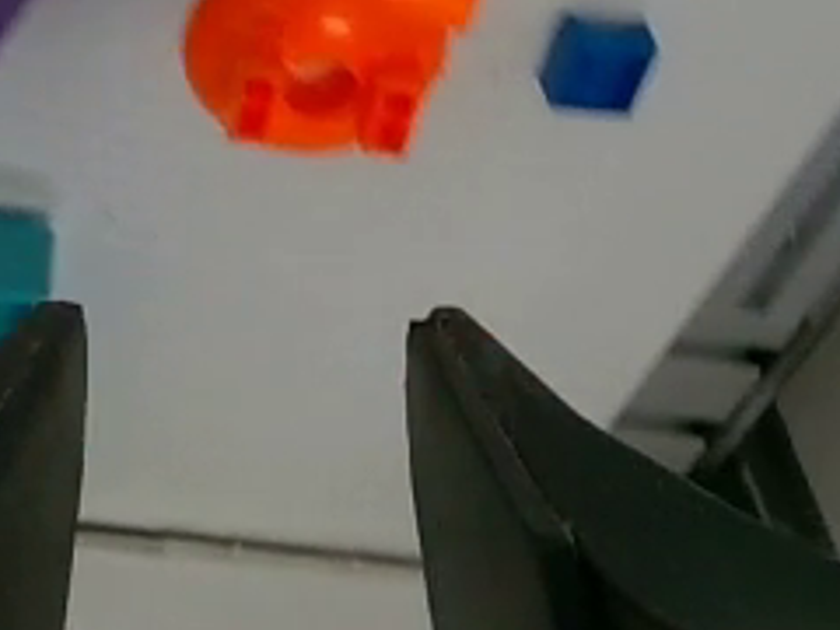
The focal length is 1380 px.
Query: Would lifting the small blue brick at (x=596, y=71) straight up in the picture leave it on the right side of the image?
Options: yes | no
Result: yes
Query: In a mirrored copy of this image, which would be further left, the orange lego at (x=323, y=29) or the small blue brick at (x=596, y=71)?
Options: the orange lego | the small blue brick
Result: the small blue brick
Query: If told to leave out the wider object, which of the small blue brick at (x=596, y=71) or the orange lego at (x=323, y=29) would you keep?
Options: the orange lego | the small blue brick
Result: the small blue brick
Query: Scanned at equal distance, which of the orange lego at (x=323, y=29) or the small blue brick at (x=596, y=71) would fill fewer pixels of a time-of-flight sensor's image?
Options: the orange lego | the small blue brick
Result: the small blue brick
